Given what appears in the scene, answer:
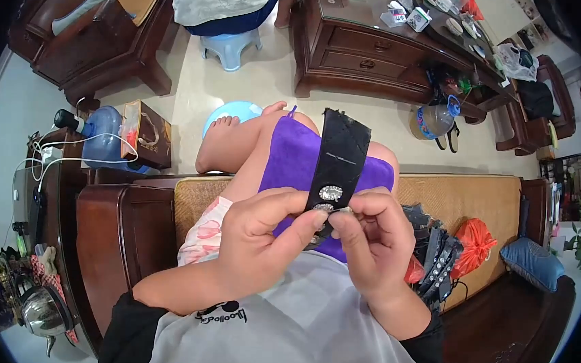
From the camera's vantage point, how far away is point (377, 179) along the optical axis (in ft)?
1.335

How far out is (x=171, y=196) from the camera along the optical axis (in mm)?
492

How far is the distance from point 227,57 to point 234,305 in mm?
1076

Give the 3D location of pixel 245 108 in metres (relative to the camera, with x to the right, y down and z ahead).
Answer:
(-0.166, -0.273, 0.738)

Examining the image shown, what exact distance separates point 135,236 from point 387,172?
0.521 metres

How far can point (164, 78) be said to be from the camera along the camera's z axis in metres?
0.820

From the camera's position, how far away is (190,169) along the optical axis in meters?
0.942

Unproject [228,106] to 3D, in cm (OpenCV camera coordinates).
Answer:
(-23.3, -28.6, 73.3)

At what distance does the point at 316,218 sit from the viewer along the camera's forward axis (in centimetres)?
16.1

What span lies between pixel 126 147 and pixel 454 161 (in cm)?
179.1

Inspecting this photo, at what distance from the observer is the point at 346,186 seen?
0.510ft

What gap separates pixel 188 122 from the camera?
0.934 metres

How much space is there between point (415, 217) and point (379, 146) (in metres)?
0.274

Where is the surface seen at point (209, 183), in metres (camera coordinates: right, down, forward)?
(-0.210, 0.004, 0.517)

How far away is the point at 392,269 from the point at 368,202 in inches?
2.54

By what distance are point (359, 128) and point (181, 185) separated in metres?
0.503

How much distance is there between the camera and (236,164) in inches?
18.23

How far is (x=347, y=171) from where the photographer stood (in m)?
0.150
